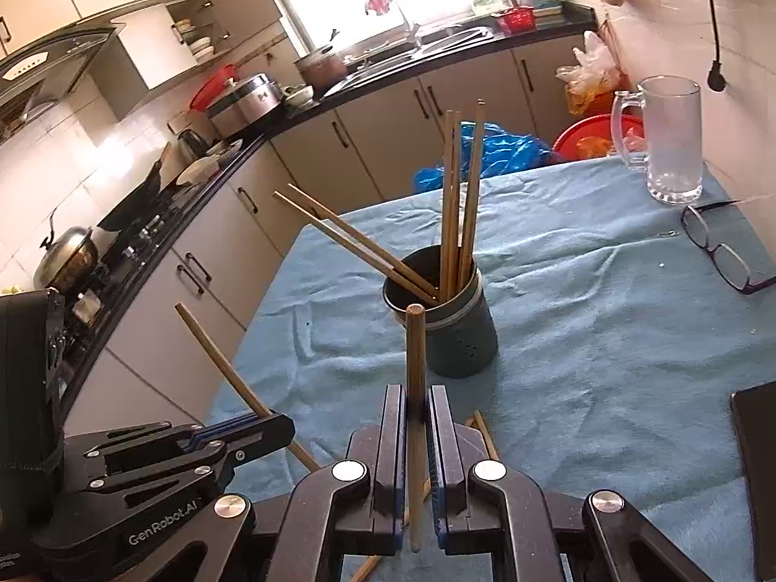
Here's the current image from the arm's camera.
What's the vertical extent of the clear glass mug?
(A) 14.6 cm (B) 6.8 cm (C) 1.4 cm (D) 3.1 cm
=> A
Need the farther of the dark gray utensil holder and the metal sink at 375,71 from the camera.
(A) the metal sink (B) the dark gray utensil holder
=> A
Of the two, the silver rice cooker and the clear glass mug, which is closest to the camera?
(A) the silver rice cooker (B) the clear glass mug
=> B
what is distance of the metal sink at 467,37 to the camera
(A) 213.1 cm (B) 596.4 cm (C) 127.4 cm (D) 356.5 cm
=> C
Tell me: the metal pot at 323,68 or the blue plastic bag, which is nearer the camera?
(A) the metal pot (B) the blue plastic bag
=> B
